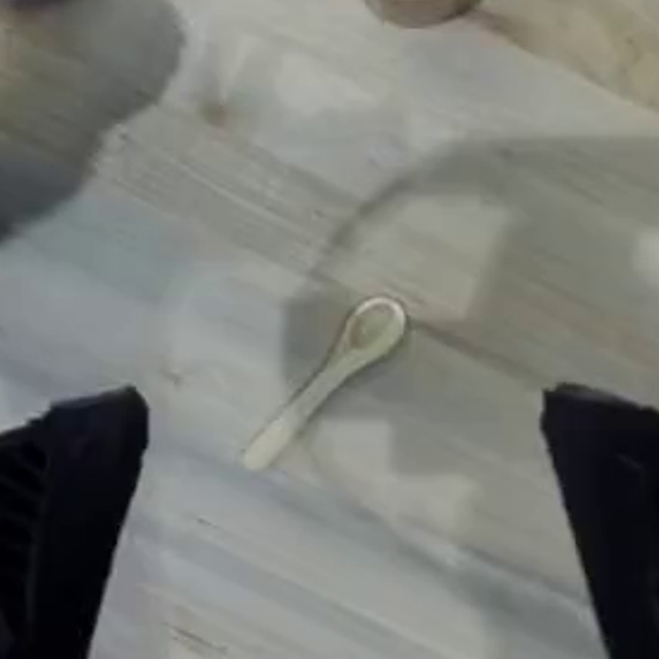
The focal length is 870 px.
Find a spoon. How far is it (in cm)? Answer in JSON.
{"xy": [371, 335], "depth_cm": 42.1}
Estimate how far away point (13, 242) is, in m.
0.429
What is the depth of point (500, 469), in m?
0.429
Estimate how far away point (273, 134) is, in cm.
40.9
